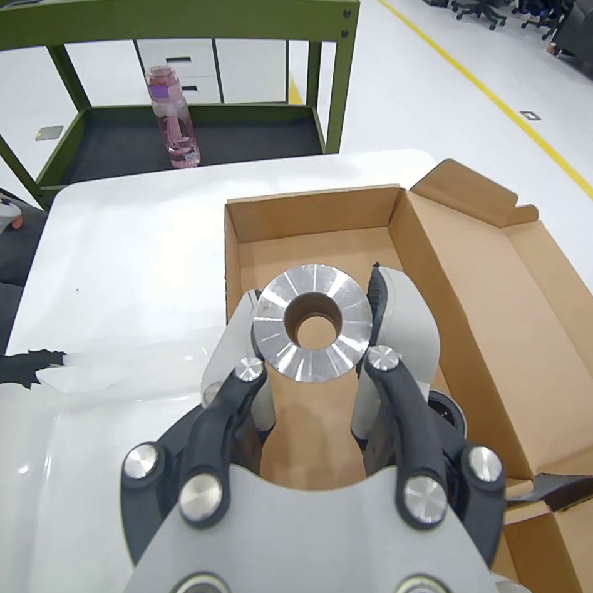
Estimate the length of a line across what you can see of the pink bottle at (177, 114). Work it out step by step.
True size ≈ 7.2 cm
Edges: (158, 121), (189, 111)
Apparent size = √((189 − 158)² + (121 − 111)²) = 33 px
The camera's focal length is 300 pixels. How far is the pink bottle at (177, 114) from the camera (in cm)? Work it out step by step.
Depth = focal length × true size / apparent size = 300 × 7.2 / 33 = 65.5 cm
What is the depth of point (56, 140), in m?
1.461
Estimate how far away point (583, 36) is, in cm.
239.3
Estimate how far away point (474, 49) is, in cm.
252.3
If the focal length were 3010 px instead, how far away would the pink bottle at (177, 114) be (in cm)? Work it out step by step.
Depth = focal length × true size / apparent size = 3010 × 7.2 / 33 = 656.7 cm
